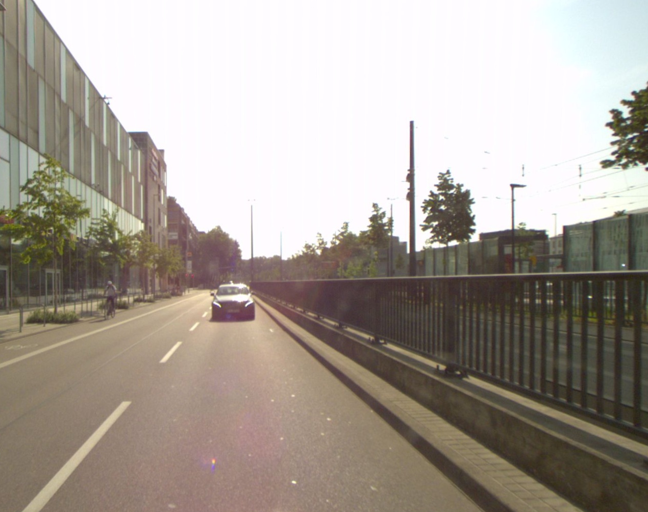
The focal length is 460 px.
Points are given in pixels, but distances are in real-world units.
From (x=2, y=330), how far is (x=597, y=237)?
19.6 metres

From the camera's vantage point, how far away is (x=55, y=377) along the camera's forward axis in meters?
7.62

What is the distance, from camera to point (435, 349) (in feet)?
17.3

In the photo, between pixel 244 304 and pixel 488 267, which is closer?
pixel 244 304

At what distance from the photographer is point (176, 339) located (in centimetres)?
1302

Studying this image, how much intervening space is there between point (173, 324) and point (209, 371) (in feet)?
32.8

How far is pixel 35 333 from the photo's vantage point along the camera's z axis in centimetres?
1438

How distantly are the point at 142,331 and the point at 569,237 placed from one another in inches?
555

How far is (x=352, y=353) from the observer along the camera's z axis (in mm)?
7959

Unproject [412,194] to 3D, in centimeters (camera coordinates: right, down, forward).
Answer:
(434, -316, 2643)

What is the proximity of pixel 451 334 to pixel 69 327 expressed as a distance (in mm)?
16317

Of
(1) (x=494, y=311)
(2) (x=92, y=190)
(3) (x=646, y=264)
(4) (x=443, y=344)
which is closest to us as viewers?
(1) (x=494, y=311)

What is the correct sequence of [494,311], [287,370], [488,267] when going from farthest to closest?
[488,267] > [287,370] > [494,311]

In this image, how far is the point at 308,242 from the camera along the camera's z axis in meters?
60.8

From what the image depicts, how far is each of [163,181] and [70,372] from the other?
213 ft

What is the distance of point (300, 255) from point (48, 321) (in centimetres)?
5309

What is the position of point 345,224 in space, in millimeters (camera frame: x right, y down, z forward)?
(1367, -2610, 41399)

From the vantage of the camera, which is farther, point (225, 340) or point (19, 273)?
point (19, 273)

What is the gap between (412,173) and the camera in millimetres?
26556

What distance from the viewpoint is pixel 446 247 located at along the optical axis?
21.3 metres

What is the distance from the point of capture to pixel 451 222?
70.2 feet

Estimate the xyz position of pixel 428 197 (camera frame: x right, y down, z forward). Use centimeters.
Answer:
(418, -246, 2144)

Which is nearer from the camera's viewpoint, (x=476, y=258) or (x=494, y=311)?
(x=494, y=311)
